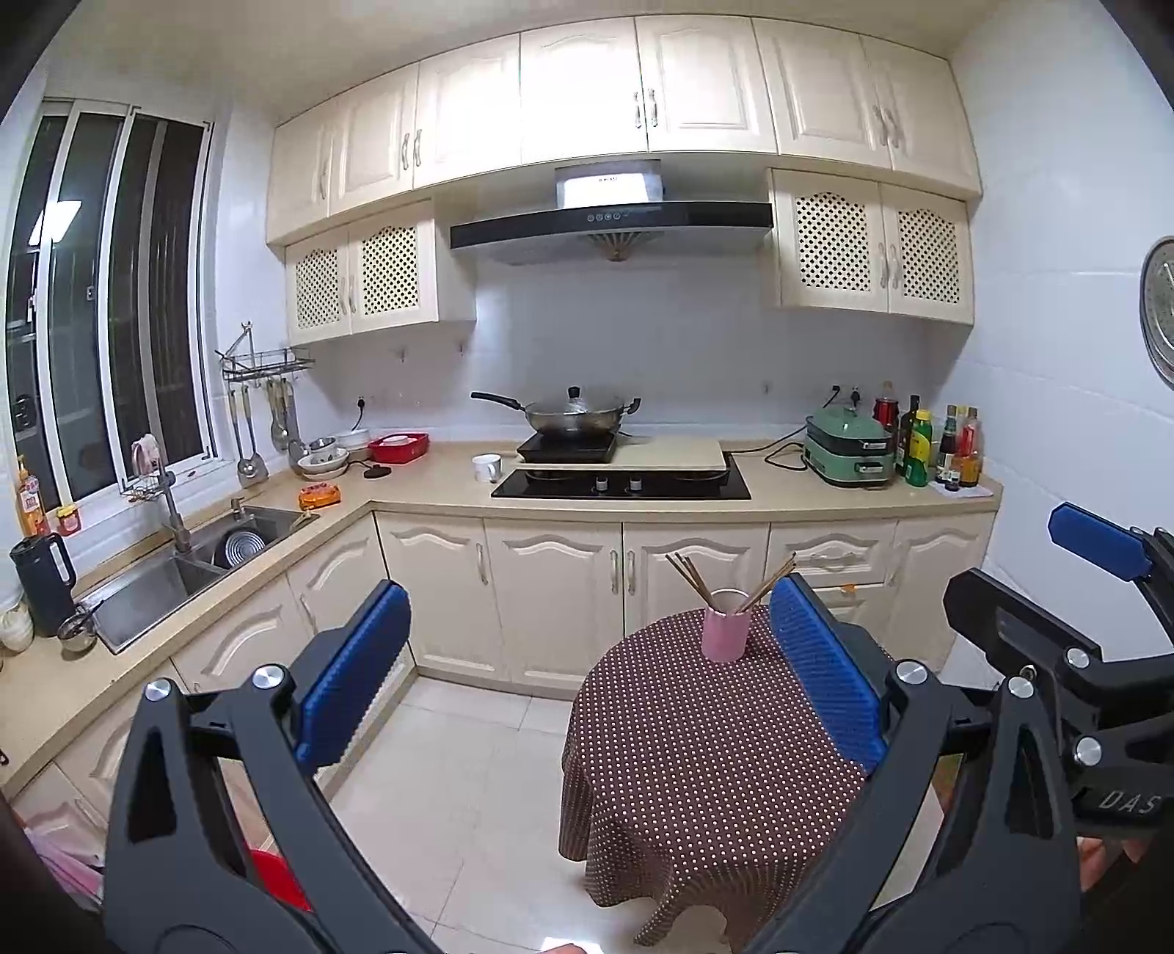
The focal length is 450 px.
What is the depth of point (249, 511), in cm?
119.3
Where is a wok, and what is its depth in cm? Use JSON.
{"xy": [585, 415], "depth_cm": 134.8}
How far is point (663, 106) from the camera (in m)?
0.994
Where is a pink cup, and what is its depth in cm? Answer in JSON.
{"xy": [723, 630], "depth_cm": 68.6}
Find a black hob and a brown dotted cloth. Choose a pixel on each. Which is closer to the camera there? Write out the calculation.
Black hob: pixel (523, 485), depth ≈ 140.2 cm
Brown dotted cloth: pixel (706, 783), depth ≈ 46.3 cm
Compare the depths: 46.3 < 140.2
Answer: brown dotted cloth
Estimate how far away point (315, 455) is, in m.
1.537
